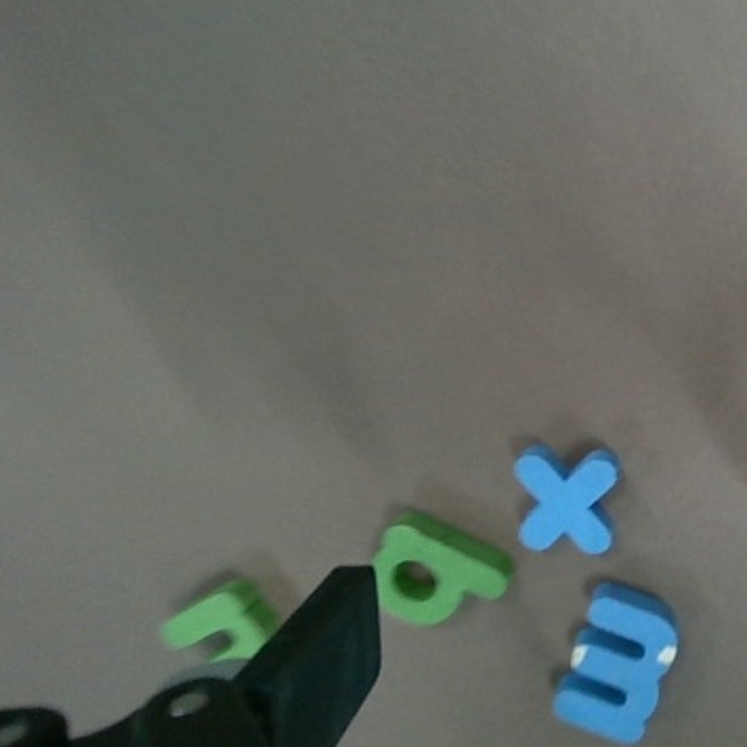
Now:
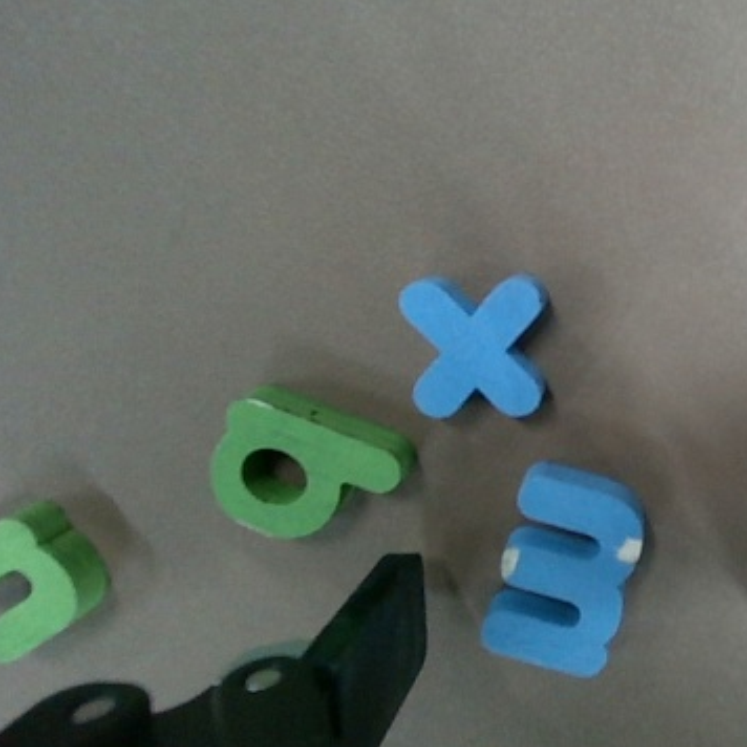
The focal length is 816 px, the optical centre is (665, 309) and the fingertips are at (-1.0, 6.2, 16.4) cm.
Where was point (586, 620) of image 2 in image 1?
[631, 702]
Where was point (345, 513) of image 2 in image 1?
[463, 610]
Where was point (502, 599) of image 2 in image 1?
[569, 681]
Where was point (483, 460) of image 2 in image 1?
[566, 583]
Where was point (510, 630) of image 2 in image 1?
[574, 705]
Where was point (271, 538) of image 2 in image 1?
[409, 623]
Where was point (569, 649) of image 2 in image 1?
[617, 722]
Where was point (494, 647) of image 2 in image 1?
[560, 716]
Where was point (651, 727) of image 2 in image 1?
out of view
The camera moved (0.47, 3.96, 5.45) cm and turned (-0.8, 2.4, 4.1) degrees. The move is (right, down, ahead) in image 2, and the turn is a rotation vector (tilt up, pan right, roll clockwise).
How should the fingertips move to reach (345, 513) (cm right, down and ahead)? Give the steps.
In image 1: (463, 610)
Lens distortion: small
Corrected for the turn = (463, 610) rotated by (0.8, -2.4, -4.1) degrees = (449, 615)
Disparity in x = 449 - 345 = 104 px
Pixels from centre = 449 - 665 = -216 px
Depth = (focal length * move right - pixels from centre * move ahead) / disparity = (816 * 0.47 - (-216) * 5.45) / 104 = (383.52 - (-1177.2)) / 104 = 1560.72 / 104 = 15.0 cm
Right of the camera = (x - centre x) * depth / focal length = (345 - 665) * 15.0 / 816 = -5.9 cm
Down from the camera = (y - centre y) * depth / focal length = (513 - 309) * 15.0 / 816 = 3.8 cm
From the fingertips = (right, down, depth) - fingertips = (-5.9, 3.8, 15.0) - (-1.0, 6.2, 16.4) = (-4.9, -2.4, -1.4) cm
Is that point where the fingertips would close? no
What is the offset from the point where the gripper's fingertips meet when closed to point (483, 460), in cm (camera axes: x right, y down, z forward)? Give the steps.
In image 1: (566, 583)
Lens distortion: small
Corrected for the turn = (566, 583) rotated by (0.8, -2.4, -4.1) degrees = (551, 579)
Disparity in y = 579 - 460 = 119 px
Pixels from centre = 579 - 309 = 270 px
Depth = (focal length * move down - pixels from centre * move ahead) / disparity = (816 * 3.96 - 270 * 5.45) / 119 = (3231.36 - 1471.5) / 119 = 1759.86 / 119 = 14.8 cm
Right of the camera = (x - centre x) * depth / focal length = (483 - 665) * 14.8 / 816 = -3.3 cm
Down from the camera = (y - centre y) * depth / focal length = (460 - 309) * 14.8 / 816 = 2.7 cm
From the fingertips = (right, down, depth) - fingertips = (-3.3, 2.7, 14.8) - (-1.0, 6.2, 16.4) = (-2.3, -3.5, -1.6) cm
Is that point where the fingertips would close? no
